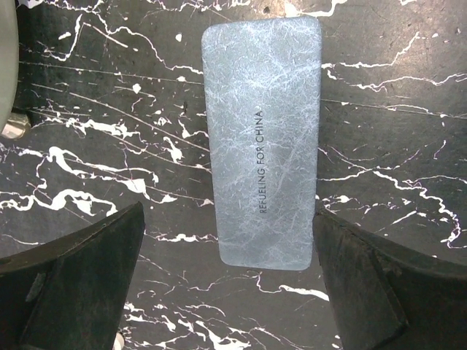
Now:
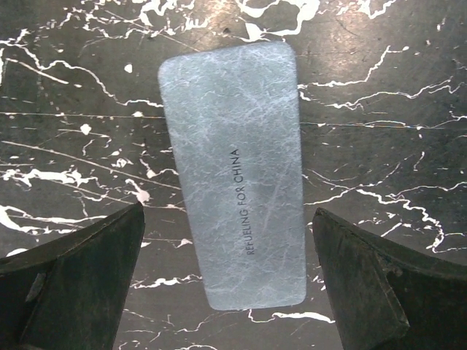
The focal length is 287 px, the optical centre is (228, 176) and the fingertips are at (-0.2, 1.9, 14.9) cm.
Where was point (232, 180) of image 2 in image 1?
[253, 140]
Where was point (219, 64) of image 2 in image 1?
[253, 32]
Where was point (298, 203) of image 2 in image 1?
[311, 169]
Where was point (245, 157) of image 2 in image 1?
[267, 119]
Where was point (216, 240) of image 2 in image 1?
[233, 195]
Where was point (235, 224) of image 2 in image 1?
[252, 181]
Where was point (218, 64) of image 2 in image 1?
[253, 32]
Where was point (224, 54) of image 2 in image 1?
[259, 24]
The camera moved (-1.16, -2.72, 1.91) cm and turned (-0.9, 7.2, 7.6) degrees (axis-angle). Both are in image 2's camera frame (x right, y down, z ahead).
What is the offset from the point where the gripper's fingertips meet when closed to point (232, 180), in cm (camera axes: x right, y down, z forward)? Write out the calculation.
Same point in image 1: (253, 140)
Lens distortion: small
With the camera's turn undone = (253, 140) rotated by (0.9, -7.2, -7.6) degrees = (212, 135)
Parallax in y = 135 - 180 = -45 px
Pixels from centre = 135 - 176 = -41 px
Depth = (focal length · move down - pixels from centre · move ahead) / parallax = (287 · (-2.72) - (-41) · 1.91) / (-45) = (-780.64 - (-78.31)) / (-45) = -702.33 / (-45) = 15.6 cm
Right of the camera = (x - centre x) · depth / focal length = (232 - 228) · 15.6 / 287 = 0.2 cm
Down from the camera = (y - centre y) · depth / focal length = (180 - 176) · 15.6 / 287 = 0.2 cm
From the fingertips = (right, down, depth) - fingertips = (0.2, 0.2, 15.6) - (-0.2, 1.9, 14.9) = (0.4, -1.7, 0.7) cm
Is that point where the fingertips would close? no
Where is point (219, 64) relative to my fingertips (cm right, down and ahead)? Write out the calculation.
Same point in image 1: (253, 32)
Lens distortion: small
With the camera's turn undone = (253, 32) rotated by (0.9, -7.2, -7.6) degrees = (197, 26)
Parallax in y = 26 - 64 = -38 px
Pixels from centre = 26 - 176 = -150 px
Depth = (focal length · move down - pixels from centre · move ahead) / parallax = (287 · (-2.72) - (-150) · 1.91) / (-38) = (-780.64 - (-286.5)) / (-38) = -494.14 / (-38) = 13.0 cm
Right of the camera = (x - centre x) · depth / focal length = (219 - 228) · 13.0 / 287 = -0.4 cm
Down from the camera = (y - centre y) · depth / focal length = (64 - 176) · 13.0 / 287 = -5.1 cm
From the fingertips = (right, down, depth) - fingertips = (-0.4, -5.1, 13.0) - (-0.2, 1.9, 14.9) = (-0.2, -7.0, -1.9) cm
Is that point where the fingertips would close? no
